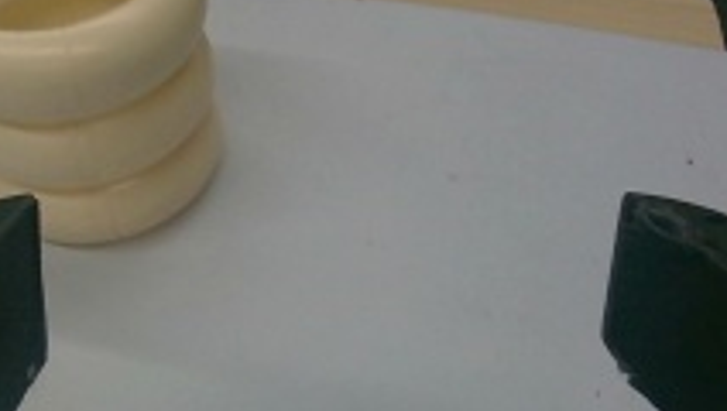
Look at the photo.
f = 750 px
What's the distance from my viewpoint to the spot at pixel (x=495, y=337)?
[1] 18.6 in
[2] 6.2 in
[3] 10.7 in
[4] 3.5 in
[3] 10.7 in
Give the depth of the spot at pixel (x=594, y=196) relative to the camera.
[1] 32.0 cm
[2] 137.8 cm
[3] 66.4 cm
[1] 32.0 cm
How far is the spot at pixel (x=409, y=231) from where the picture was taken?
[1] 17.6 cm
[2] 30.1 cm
[2] 30.1 cm
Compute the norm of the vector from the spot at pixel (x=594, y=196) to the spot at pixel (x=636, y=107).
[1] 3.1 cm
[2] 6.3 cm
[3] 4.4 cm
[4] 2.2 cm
[2] 6.3 cm
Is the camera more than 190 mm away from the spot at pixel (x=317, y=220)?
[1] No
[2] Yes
[2] Yes
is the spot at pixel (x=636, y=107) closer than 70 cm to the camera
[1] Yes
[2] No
[1] Yes
